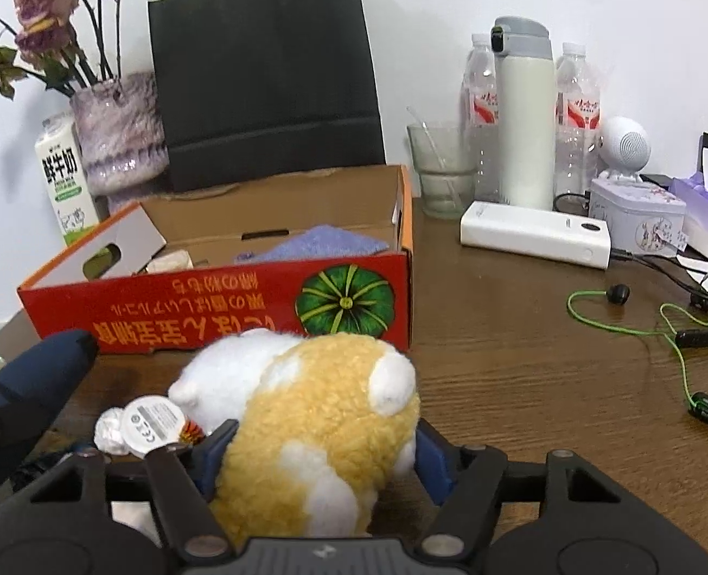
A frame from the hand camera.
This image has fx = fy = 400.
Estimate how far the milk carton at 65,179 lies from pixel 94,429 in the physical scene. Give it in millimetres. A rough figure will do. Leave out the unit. 432
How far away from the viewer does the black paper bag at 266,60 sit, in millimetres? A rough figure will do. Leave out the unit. 389
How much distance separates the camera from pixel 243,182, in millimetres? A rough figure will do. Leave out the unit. 439
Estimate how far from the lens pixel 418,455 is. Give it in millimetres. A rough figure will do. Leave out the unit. 116
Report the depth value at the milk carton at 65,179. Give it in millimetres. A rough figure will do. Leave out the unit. 461
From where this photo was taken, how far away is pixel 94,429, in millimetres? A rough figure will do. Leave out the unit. 213
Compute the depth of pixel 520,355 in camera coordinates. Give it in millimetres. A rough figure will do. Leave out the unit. 244
